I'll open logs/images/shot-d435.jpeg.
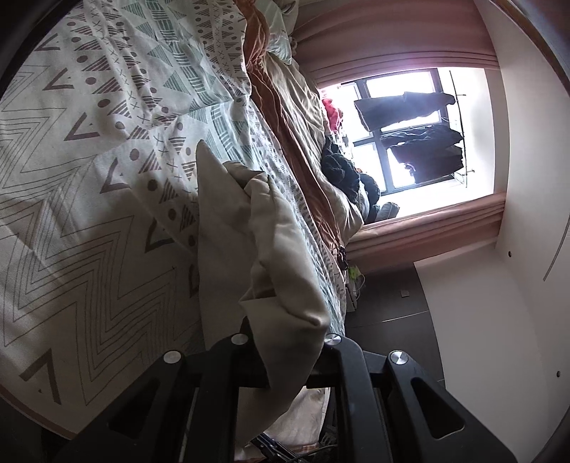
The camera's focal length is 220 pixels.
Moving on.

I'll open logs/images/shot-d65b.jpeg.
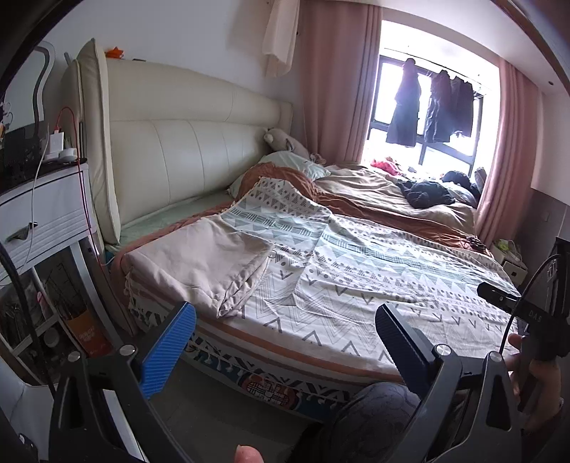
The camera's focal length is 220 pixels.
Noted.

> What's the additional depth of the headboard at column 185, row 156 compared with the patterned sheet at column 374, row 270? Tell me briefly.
Around 13 centimetres deeper.
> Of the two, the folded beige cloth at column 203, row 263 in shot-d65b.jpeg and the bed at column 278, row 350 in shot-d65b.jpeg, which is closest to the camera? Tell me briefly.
Going with the bed.
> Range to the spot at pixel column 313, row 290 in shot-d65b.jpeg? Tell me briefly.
Around 51 centimetres.
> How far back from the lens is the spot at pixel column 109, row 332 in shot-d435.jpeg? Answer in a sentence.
The camera is 13 centimetres from the spot at pixel column 109, row 332 in shot-d435.jpeg.
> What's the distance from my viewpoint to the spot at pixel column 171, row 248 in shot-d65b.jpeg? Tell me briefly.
I'd say 50 centimetres.
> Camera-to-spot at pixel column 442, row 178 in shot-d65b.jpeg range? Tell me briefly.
Maybe 178 centimetres.
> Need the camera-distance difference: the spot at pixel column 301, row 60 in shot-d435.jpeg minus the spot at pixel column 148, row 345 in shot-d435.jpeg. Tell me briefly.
It's 87 centimetres farther away.
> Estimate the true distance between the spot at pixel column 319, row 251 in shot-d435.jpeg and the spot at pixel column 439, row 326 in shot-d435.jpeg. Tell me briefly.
Approximately 149 centimetres.
